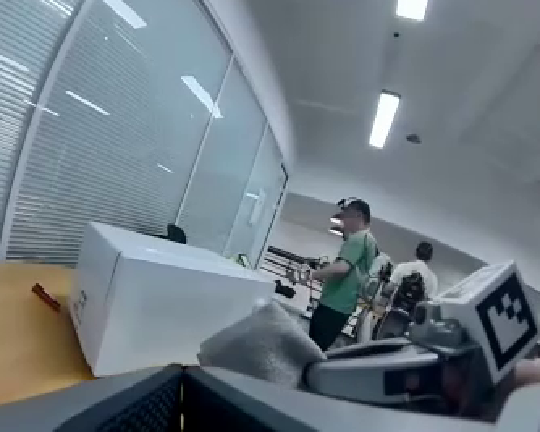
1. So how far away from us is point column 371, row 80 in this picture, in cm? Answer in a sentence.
The distance between the lens and point column 371, row 80 is 278 centimeters.
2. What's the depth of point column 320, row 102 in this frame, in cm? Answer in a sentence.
The camera is separated from point column 320, row 102 by 340 centimeters.
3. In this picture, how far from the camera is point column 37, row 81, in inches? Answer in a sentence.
The distance from the camera to point column 37, row 81 is 21 inches.
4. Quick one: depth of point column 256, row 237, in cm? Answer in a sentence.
In this image, the depth of point column 256, row 237 is roughly 358 centimeters.
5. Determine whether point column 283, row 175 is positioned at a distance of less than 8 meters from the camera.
Yes.
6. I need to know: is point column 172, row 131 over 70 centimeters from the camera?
Yes.
